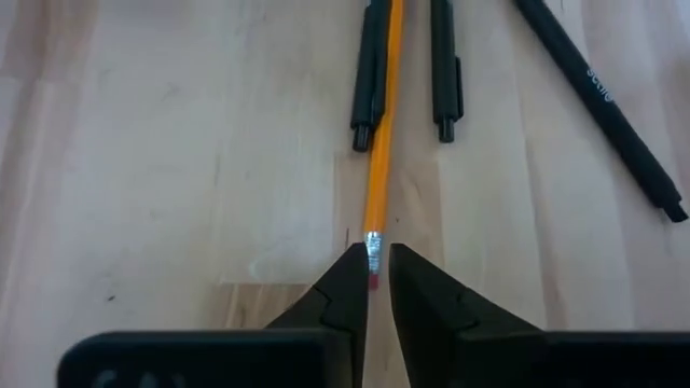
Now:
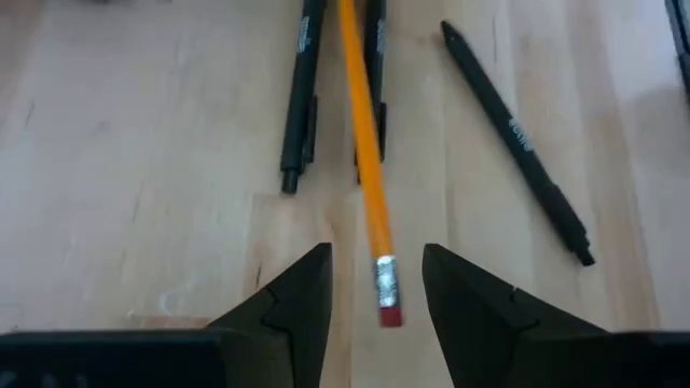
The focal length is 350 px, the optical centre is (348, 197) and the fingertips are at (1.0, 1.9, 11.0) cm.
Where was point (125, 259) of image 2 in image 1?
[211, 224]
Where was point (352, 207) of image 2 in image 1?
[435, 166]
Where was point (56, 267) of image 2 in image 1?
[144, 234]
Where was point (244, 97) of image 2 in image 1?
[312, 54]
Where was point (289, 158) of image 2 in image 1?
[359, 115]
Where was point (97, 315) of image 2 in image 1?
[189, 282]
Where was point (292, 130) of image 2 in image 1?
[361, 85]
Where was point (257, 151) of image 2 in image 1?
[330, 109]
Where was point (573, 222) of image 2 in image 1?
[660, 176]
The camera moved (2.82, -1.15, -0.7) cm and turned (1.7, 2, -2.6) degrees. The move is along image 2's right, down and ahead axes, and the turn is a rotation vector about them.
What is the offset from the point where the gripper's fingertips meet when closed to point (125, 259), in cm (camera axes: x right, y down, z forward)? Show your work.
Match in image 1: (211, 224)
Lens distortion: small
With the camera's turn undone = (211, 224) rotated by (-1.7, -2, 2.6) degrees = (195, 228)
Disparity in x = 195 - 125 = 70 px
Pixels from centre = 195 - 348 = -153 px
Depth = (focal length × move right - pixels from centre × move ahead) / disparity = (350 × 2.82 - (-153) × (-0.7)) / 70 = (987 - 107.1) / 70 = 879.9 / 70 = 12.6 cm
Right of the camera = (x - centre x) × depth / focal length = (125 - 348) × 12.6 / 350 = -8.0 cm
Down from the camera = (y - centre y) × depth / focal length = (259 - 197) × 12.6 / 350 = 2.2 cm
Offset = (right, down, depth) - fingertips = (-8.0, 2.2, 12.6) - (1.0, 1.9, 11.0) = (-9.0, 0.3, 1.6) cm
Is that point where the fingertips would close? no
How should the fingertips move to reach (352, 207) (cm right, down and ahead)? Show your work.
Match in image 1: (435, 166)
Lens distortion: small
With the camera's turn undone = (435, 166) rotated by (-1.7, -2, 2.6) degrees = (423, 180)
Disparity in x = 423 - 352 = 71 px
Pixels from centre = 423 - 348 = 75 px
Depth = (focal length × move right - pixels from centre × move ahead) / disparity = (350 × 2.82 - 75 × (-0.7)) / 71 = (987 - (-52.5)) / 71 = 1039.5 / 71 = 14.6 cm
Right of the camera = (x - centre x) × depth / focal length = (352 - 348) × 14.6 / 350 = 0.2 cm
Down from the camera = (y - centre y) × depth / focal length = (207 - 197) × 14.6 / 350 = 0.4 cm
Offset = (right, down, depth) - fingertips = (0.2, 0.4, 14.6) - (1.0, 1.9, 11.0) = (-0.8, -1.5, 3.6) cm
Is that point where the fingertips would close? no
